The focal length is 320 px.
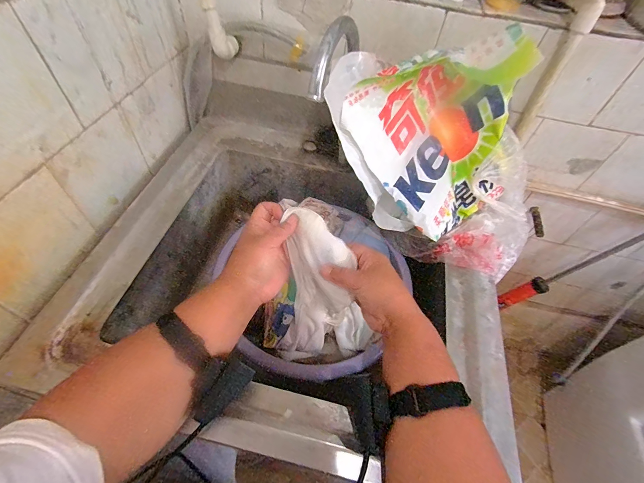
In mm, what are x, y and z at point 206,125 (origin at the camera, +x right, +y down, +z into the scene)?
(-241, -242, 662)

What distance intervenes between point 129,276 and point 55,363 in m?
0.126

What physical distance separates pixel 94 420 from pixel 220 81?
1.860 feet

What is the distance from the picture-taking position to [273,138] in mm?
666

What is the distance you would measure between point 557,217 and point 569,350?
573 millimetres

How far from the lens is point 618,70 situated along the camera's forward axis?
1.603 feet

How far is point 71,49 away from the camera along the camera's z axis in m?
0.398

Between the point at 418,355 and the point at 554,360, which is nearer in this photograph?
the point at 418,355

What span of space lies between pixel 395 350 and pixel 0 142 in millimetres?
481

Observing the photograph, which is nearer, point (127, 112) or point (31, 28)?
point (31, 28)

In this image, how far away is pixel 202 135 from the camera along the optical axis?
64.8 cm

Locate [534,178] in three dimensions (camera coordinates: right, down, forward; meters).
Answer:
(0.440, -0.131, 0.660)

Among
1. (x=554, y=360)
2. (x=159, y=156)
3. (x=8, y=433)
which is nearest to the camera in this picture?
(x=8, y=433)

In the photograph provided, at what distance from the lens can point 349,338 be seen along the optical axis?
49.3 cm

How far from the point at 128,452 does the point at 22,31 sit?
0.441 metres

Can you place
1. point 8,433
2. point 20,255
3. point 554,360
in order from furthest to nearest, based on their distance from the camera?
point 554,360
point 20,255
point 8,433

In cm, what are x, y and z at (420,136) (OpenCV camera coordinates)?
(15.9, -17.1, 51.4)

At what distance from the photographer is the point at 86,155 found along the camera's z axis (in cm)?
44.6

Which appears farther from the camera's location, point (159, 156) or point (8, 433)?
point (159, 156)

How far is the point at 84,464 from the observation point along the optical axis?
26.4 centimetres

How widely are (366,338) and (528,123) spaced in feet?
1.573

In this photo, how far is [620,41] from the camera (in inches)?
18.02

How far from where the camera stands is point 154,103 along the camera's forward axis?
0.556 meters
